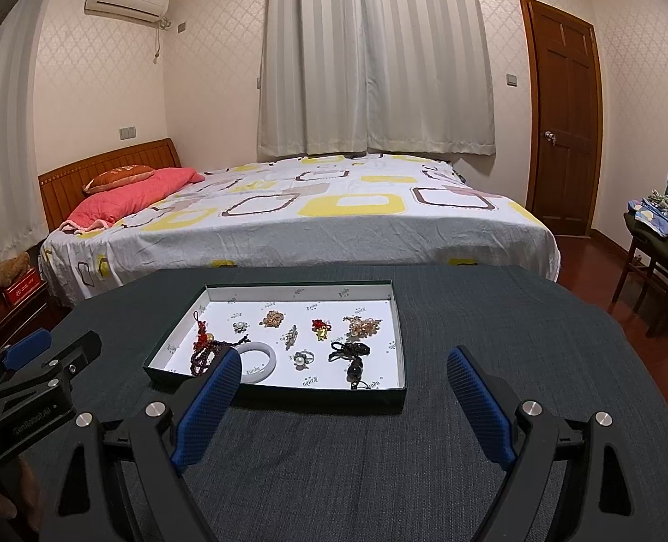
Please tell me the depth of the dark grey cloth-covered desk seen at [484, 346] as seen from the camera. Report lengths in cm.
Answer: Approximately 34.0 centimeters
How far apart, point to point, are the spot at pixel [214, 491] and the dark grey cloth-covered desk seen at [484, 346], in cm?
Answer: Approximately 36.8 centimeters
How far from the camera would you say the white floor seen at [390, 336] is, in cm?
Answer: Approximately 37.1 centimeters
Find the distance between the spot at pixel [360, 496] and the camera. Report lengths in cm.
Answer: Approximately 18.9 centimeters
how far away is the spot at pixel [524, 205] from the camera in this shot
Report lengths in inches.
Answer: Approximately 72.0 inches
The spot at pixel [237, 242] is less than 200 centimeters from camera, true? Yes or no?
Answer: Yes
